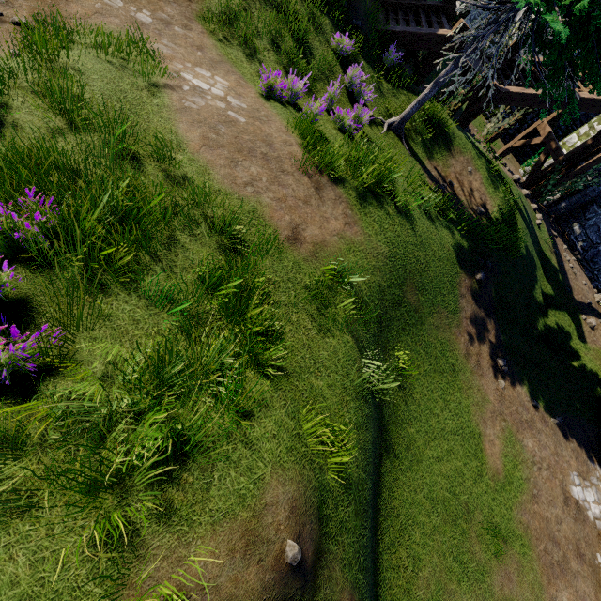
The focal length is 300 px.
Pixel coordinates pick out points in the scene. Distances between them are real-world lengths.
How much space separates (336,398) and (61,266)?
3.50m

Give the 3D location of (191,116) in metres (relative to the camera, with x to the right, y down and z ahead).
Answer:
(-1.82, -3.06, 5.01)

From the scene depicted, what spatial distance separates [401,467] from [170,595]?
424 cm

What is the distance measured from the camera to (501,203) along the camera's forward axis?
10.7 m

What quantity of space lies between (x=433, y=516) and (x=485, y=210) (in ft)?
30.3

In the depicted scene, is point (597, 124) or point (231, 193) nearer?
point (231, 193)

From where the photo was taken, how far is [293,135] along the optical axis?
20.1ft

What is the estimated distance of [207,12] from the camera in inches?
291

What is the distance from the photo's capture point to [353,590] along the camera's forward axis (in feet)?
10.8

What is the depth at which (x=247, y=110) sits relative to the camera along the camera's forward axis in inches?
236

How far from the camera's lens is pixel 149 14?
6.42 meters

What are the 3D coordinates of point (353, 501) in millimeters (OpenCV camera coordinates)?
(646, 2452, 3658)

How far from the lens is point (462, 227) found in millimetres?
8656

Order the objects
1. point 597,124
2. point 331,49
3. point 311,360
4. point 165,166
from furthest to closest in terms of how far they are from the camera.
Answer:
point 597,124
point 331,49
point 165,166
point 311,360

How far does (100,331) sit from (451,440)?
663 cm

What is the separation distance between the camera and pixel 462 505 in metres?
5.73

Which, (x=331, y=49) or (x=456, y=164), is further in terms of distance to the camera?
(x=456, y=164)

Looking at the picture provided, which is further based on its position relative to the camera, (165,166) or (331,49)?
(331,49)

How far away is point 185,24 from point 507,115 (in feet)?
68.9

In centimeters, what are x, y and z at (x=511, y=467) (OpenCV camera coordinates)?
(476, 376, 678)

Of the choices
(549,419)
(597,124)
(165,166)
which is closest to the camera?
(165,166)

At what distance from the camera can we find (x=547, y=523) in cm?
655

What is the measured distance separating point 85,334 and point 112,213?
1.62m
